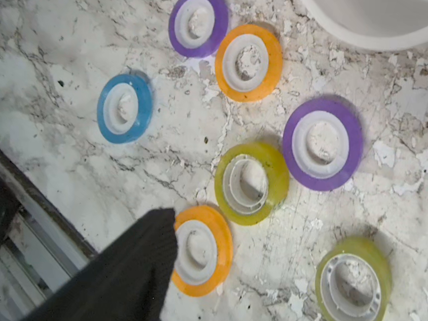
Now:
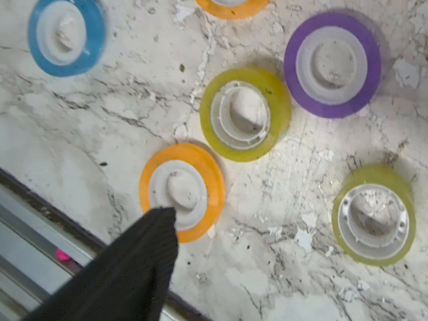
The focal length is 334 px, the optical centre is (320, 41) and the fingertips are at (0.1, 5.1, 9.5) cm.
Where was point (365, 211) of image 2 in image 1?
[349, 281]
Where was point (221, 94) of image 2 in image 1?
[232, 164]
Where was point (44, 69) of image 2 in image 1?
[105, 136]
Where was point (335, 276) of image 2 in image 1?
out of view
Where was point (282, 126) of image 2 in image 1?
[279, 196]
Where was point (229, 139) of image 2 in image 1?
[235, 204]
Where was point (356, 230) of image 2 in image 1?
[338, 298]
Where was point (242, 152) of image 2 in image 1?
[245, 216]
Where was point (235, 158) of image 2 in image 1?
[239, 221]
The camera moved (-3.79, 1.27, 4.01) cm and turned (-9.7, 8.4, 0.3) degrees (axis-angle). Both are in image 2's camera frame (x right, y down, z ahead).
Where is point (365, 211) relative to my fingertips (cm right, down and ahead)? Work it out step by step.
Same point in image 1: (349, 281)
Lens distortion: small
With the camera's turn undone = (349, 281) rotated by (9.7, -8.4, -0.3) degrees = (300, 203)
Parallax in x = 300 − 365 = -65 px
Pixels from centre = 300 − 320 = -20 px
Depth = (focal length × move right − pixels from centre × move ahead) / parallax = (334 × (-3.79) − (-20) × 4.01) / (-65) = (-1265.86 − (-80.2)) / (-65) = -1185.66 / (-65) = 18.2 cm
Right of the camera ≈ 2.5 cm
Down from the camera ≈ 8.7 cm
Offset = (right, down, depth) − fingertips = (2.5, 8.7, 18.2) − (0.1, 5.1, 9.5) = (2.4, 3.6, 8.7) cm
Between the fingers? no
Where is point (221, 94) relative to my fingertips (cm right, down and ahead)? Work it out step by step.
Same point in image 1: (232, 164)
Lens distortion: small
With the camera's turn undone = (232, 164) rotated by (9.7, -8.4, -0.3) degrees = (183, 108)
Parallax in x = 183 − 221 = -38 px
Pixels from centre = 183 − 320 = -137 px
Depth = (focal length × move right − pixels from centre × move ahead) / parallax = (334 × (-3.79) − (-137) × 4.01) / (-38) = (-1265.86 − (-549.37)) / (-38) = -716.49 / (-38) = 18.9 cm
Right of the camera ≈ -5.6 cm
Down from the camera ≈ 2.8 cm
Offset = (right, down, depth) − fingertips = (-5.6, 2.8, 18.9) − (0.1, 5.1, 9.5) = (-5.7, -2.3, 9.4) cm
Between the fingers? no
